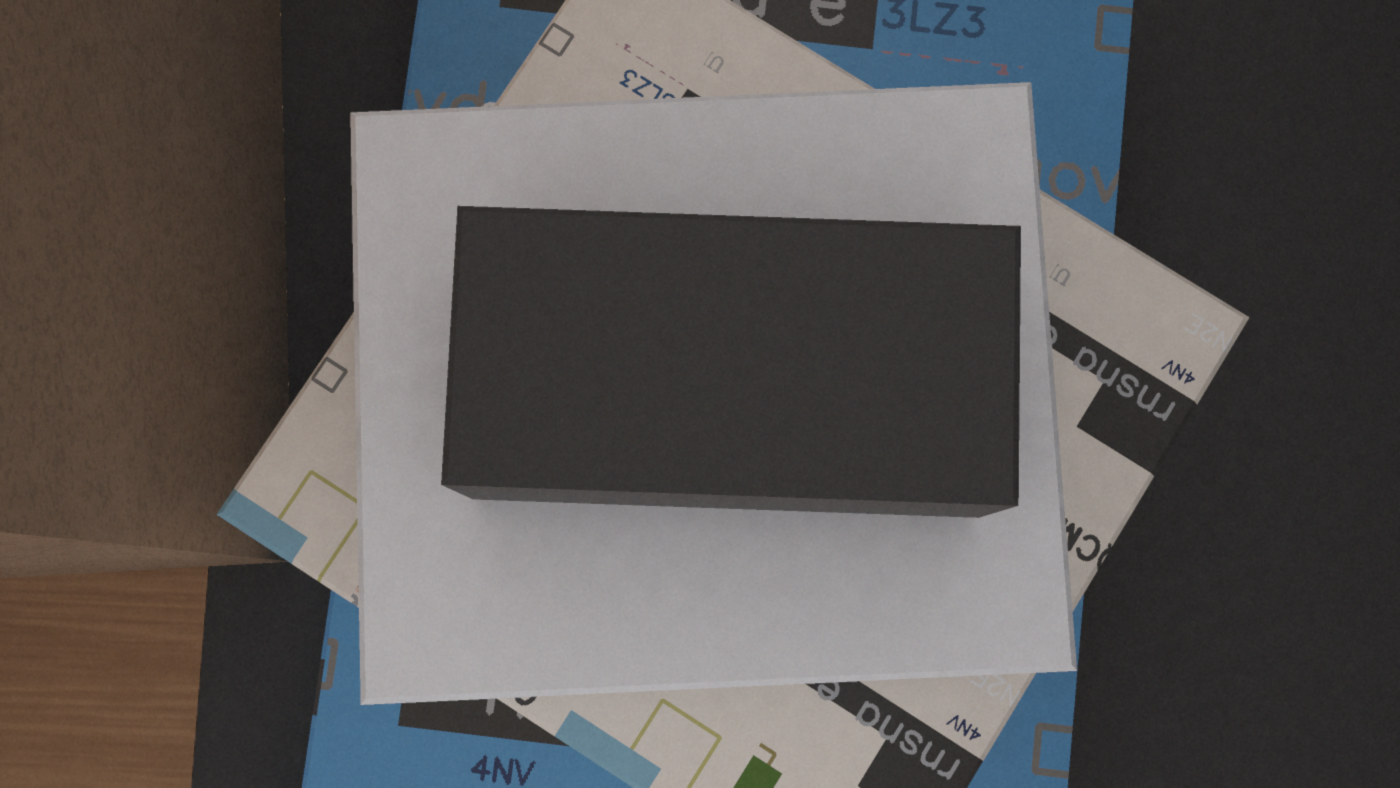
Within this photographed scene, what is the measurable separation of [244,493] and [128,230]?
41 millimetres

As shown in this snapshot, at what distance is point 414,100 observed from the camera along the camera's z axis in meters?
0.29

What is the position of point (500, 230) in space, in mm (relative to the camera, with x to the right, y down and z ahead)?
(-22, -18, 170)

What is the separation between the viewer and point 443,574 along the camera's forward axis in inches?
7.50

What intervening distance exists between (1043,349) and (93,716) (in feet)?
0.66

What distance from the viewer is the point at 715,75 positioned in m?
0.23

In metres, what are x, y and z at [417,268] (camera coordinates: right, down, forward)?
(-0.036, -0.016, 0.195)

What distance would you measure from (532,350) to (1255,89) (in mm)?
205

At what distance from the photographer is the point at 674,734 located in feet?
0.71

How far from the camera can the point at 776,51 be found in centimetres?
23.0

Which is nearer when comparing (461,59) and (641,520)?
(641,520)

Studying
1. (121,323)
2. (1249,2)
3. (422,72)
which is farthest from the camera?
(1249,2)

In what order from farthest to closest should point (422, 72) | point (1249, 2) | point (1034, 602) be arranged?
1. point (1249, 2)
2. point (422, 72)
3. point (1034, 602)

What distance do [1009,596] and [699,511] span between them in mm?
39

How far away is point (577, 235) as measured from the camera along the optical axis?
17.0 cm

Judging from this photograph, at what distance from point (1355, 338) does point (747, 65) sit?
151 millimetres

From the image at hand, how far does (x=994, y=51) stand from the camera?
0.958ft

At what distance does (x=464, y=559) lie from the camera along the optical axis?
191mm

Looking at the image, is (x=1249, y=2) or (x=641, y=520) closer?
(x=641, y=520)

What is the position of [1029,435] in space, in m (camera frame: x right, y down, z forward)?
(0.041, 0.005, 0.193)

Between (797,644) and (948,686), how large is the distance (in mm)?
38

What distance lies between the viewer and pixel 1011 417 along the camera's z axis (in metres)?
0.17
